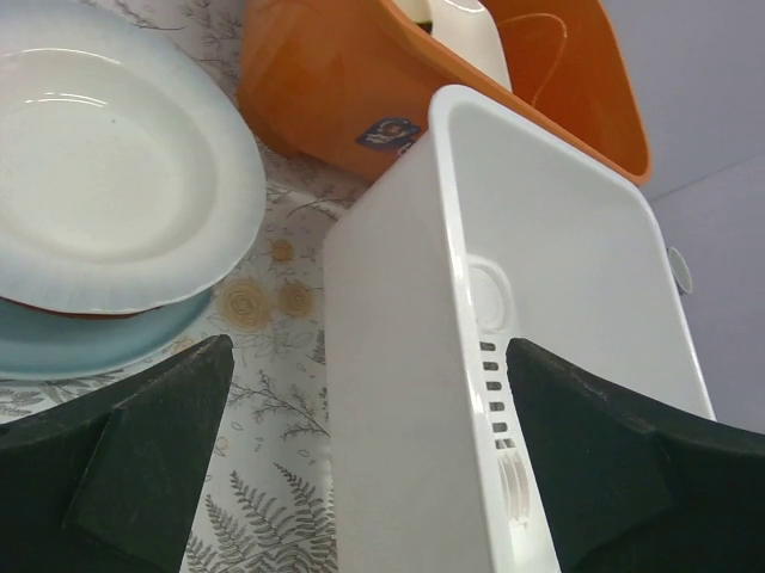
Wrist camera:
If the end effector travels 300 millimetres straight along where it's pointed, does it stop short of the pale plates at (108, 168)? No.
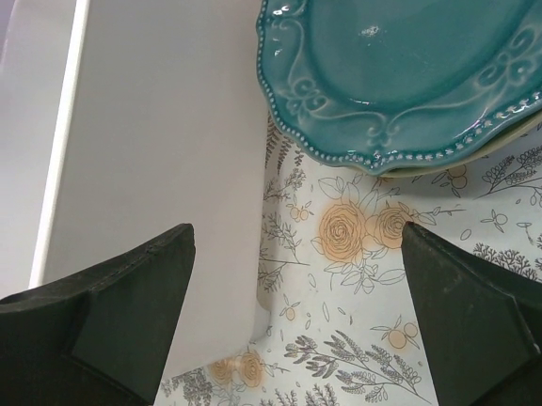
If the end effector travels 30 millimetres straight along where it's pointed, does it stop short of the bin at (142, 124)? Yes.
